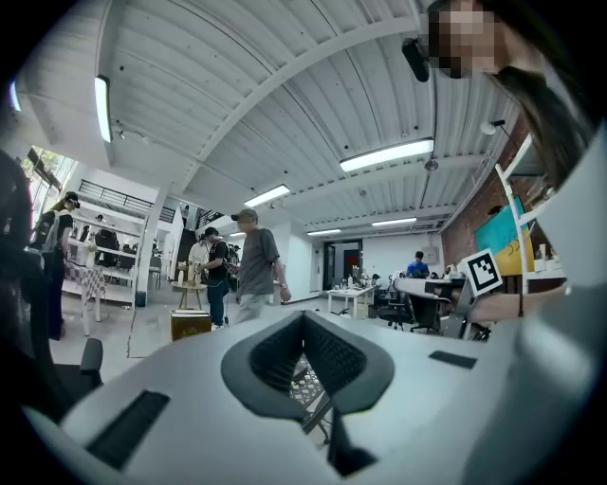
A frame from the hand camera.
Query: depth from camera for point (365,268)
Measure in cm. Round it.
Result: Looks like 492 cm.
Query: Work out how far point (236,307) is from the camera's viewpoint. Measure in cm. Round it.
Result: 336 cm.
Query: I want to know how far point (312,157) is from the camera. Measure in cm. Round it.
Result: Somewhere near 212 cm.
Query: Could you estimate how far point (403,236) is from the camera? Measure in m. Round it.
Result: Its depth is about 4.53 m.
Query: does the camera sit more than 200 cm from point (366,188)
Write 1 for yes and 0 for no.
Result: 1
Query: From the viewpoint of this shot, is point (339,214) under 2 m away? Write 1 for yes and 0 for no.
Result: 0
